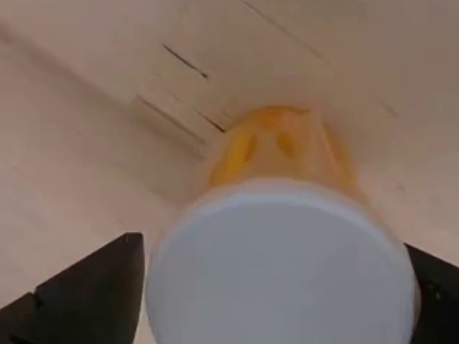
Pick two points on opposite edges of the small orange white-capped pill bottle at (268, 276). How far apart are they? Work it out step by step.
True span ≈ 4.3 cm
Edge pixels: (157, 342), (375, 214)
Apparent span = sqrt((375 - 157)^2 + (342 - 214)^2) = 253 px
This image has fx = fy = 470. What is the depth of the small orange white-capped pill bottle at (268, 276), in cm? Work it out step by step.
Depth = focal length * true span / apparent span = 470 * 4.3 / 253 = 8.0 cm
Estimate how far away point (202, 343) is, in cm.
8.0
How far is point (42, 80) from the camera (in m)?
0.138
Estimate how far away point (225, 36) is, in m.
0.126
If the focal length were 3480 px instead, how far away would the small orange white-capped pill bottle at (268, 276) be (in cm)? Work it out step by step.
Depth = focal length * true span / apparent span = 3480 * 4.3 / 253 = 59.1 cm
